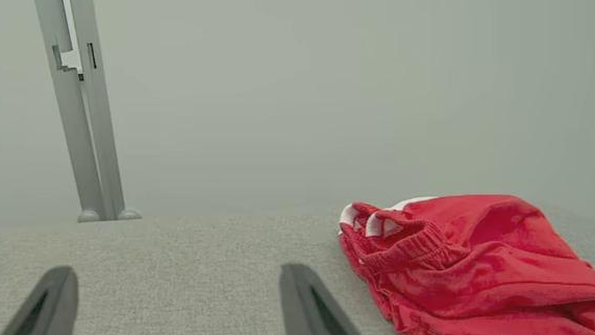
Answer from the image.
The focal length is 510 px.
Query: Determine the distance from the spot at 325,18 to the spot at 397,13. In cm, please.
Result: 9 centimetres
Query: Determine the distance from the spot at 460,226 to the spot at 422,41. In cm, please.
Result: 45 centimetres
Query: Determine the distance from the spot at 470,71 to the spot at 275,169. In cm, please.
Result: 29 centimetres
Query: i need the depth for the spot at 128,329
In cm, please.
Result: 33 centimetres
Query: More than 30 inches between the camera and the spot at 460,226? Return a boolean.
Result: False
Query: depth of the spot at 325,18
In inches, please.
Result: 29 inches
